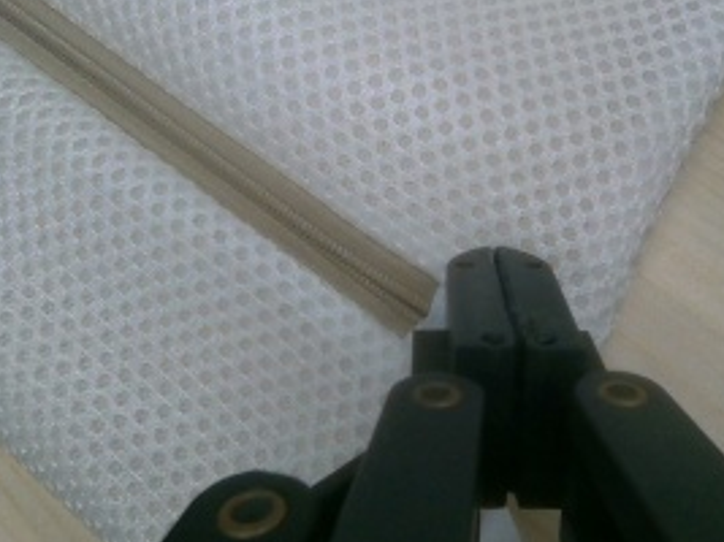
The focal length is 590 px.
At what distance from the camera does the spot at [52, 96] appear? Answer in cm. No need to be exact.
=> 13 centimeters
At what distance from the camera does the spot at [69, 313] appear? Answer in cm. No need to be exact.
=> 11 centimeters
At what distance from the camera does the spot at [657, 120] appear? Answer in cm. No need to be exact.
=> 10 centimeters
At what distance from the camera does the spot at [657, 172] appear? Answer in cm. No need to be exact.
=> 10 centimeters
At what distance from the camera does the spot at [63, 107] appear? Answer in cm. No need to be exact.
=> 13 centimeters
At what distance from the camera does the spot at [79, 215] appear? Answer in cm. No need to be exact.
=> 11 centimeters
